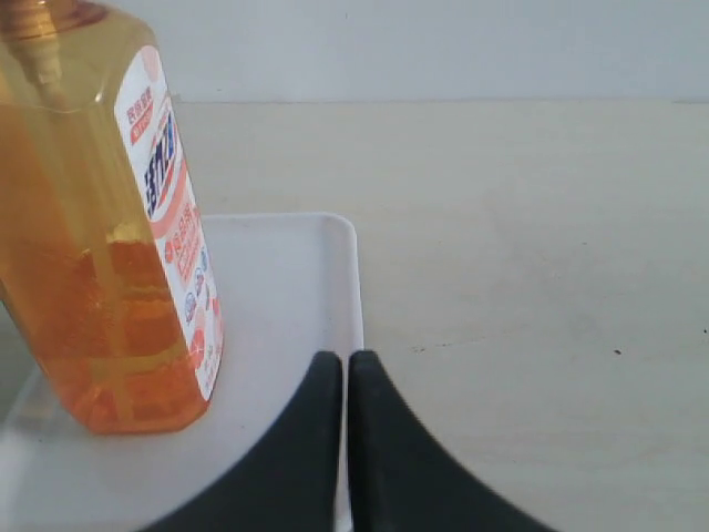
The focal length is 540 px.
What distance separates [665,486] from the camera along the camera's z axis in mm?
282

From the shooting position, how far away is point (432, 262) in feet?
1.415

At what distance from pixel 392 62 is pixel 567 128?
0.217 meters

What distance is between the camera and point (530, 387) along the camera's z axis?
1.093 feet

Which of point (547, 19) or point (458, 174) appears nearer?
point (458, 174)

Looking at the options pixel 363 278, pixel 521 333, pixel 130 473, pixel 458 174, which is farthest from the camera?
pixel 458 174

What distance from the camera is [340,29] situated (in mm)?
637

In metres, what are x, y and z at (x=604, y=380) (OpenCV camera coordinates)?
(0.154, 0.084, 0.336)

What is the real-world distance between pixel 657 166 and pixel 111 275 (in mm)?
516

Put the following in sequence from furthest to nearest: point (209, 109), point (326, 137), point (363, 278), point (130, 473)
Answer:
point (209, 109) → point (326, 137) → point (363, 278) → point (130, 473)

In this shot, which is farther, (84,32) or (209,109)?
(209,109)

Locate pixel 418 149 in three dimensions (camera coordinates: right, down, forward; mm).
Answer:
(71, -102, 588)

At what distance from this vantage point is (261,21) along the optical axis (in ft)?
2.078

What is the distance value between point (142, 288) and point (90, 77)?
0.310ft

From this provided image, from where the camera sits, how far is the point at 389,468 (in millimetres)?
73

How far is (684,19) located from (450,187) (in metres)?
0.356

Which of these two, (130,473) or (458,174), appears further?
(458,174)

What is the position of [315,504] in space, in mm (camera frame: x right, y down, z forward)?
(-4, 30, 63)

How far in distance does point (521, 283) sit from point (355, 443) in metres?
0.341

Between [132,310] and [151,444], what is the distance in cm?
9.8

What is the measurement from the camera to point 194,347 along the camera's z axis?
11.46 inches

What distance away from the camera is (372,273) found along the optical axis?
1.384 ft

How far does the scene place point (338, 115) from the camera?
661 millimetres
